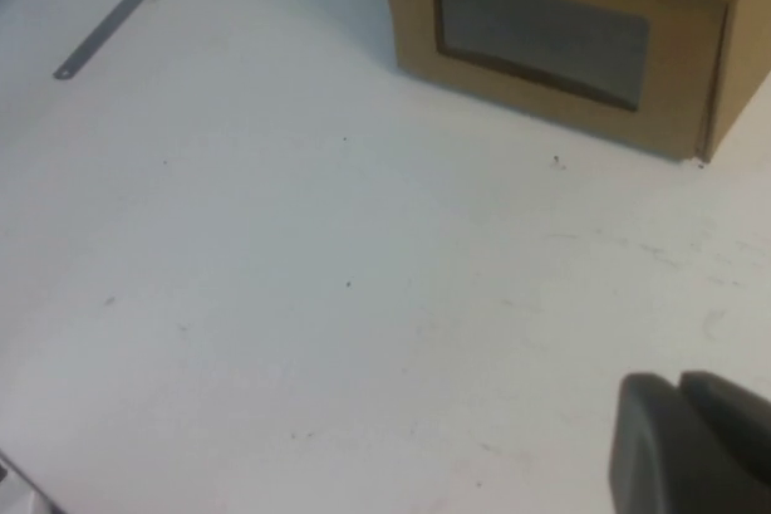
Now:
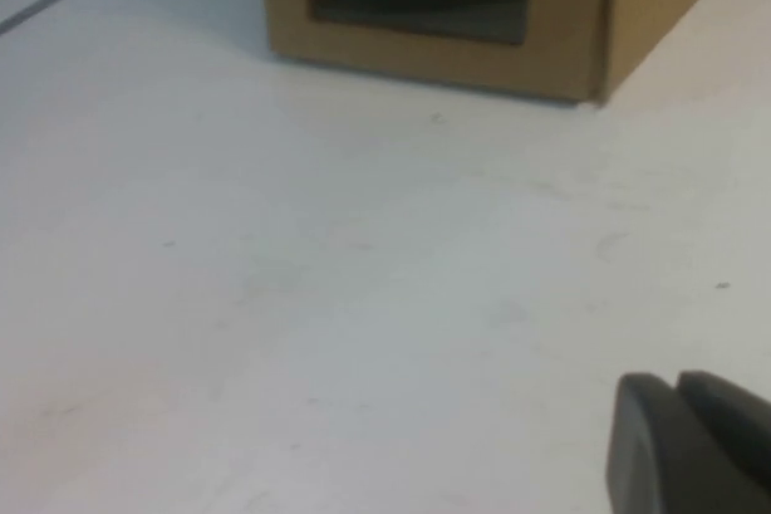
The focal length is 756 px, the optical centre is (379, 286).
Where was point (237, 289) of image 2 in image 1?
[401, 347]
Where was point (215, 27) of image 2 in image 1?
[339, 17]
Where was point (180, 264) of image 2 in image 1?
[352, 317]
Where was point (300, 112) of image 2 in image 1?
[431, 144]
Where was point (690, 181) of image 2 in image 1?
out of view
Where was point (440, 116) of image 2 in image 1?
[557, 159]
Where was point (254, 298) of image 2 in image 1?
[415, 357]
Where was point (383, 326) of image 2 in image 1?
[519, 393]
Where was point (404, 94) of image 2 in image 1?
[524, 128]
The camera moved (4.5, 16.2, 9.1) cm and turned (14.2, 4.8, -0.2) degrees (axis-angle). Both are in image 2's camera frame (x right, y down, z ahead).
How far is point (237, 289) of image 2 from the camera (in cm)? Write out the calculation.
Same point in image 1: (401, 347)
Lens distortion: small
Without the rotation = (401, 347) rotated by (-14.2, -4.8, 0.2) degrees = (336, 544)
Disparity in y = 544 − 289 = 255 px
Pixels from centre = 544 − 286 = 258 px
Depth = (focal length × move down − pixels from centre × move ahead) / disparity = (756 × 16.2 − 258 × 9.1) / 255 = (12247.2 − 2347.8) / 255 = 9899.4 / 255 = 38.8 cm
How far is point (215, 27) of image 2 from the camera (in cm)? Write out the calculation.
Same point in image 1: (339, 17)
Lens distortion: small
Without the rotation = (339, 17) rotated by (-14.2, -4.8, 0.2) degrees = (279, 213)
Disparity in y = 213 − 27 = 186 px
Pixels from centre = 213 − 286 = -73 px
Depth = (focal length × move down − pixels from centre × move ahead) / disparity = (756 × 16.2 − (-73) × 9.1) / 186 = (12247.2 − (-664.3)) / 186 = 12911.5 / 186 = 69.4 cm
